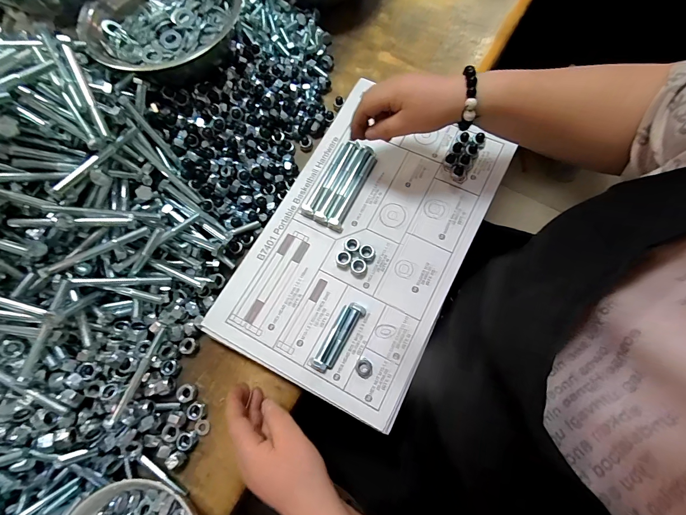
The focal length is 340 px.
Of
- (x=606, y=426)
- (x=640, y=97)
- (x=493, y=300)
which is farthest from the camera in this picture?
(x=640, y=97)

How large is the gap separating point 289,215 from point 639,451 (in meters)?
0.358

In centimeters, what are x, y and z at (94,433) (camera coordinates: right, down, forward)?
(-24.9, 17.7, 33.7)

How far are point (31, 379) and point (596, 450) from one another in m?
0.452

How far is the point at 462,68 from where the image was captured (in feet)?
1.586

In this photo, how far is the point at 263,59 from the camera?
0.449m

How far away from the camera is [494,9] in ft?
1.684

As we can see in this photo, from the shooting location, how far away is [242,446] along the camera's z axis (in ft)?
0.899

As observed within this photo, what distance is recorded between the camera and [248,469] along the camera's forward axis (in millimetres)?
269

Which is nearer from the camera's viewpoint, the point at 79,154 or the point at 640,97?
the point at 640,97

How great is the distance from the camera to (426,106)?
1.036 feet

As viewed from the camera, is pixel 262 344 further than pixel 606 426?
Yes

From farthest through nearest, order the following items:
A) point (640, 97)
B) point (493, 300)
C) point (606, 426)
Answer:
point (640, 97), point (493, 300), point (606, 426)

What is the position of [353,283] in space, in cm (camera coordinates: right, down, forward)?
(1.2, 3.0, 38.1)

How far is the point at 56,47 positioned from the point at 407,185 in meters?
0.393

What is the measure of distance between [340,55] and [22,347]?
536 mm

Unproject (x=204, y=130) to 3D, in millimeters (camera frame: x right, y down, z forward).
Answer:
(-165, -152, 400)

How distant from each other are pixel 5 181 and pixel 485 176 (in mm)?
500

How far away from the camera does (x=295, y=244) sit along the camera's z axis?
0.400m

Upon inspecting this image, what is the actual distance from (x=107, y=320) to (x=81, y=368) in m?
0.051

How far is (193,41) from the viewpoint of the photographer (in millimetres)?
379

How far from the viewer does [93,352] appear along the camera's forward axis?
352 mm

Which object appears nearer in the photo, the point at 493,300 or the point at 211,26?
the point at 493,300
